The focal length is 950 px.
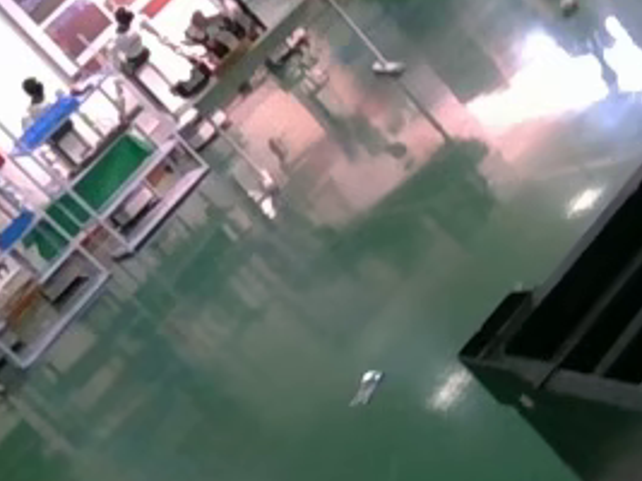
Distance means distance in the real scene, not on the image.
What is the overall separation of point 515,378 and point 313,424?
7.624 ft

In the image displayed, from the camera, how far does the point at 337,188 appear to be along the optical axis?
4.40m

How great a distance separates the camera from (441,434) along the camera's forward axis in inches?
92.17

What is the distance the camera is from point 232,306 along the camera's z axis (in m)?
4.19

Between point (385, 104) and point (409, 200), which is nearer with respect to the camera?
point (409, 200)

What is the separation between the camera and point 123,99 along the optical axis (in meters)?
6.61

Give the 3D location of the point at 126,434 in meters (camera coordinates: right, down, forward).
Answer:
(-0.816, 0.810, 3.859)

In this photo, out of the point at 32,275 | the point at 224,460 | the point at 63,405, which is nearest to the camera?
the point at 224,460

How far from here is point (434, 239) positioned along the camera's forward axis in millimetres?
3252

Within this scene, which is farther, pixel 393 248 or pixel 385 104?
pixel 385 104

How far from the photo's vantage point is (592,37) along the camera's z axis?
12.030 ft

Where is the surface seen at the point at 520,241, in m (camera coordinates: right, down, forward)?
(0.568, 0.007, 2.818)

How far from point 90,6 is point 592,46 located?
451.6cm

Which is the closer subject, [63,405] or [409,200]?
[409,200]

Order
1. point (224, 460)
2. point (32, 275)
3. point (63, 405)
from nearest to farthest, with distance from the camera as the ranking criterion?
point (224, 460)
point (63, 405)
point (32, 275)

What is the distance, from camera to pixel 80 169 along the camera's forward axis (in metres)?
6.22

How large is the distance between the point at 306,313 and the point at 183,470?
0.74 meters

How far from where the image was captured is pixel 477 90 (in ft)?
13.40

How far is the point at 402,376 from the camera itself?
2684mm

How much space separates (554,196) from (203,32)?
99.12 inches

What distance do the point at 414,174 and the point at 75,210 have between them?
3179mm

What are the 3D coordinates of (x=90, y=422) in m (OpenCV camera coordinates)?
(-1.080, 0.849, 4.297)

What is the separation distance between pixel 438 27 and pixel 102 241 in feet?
8.85
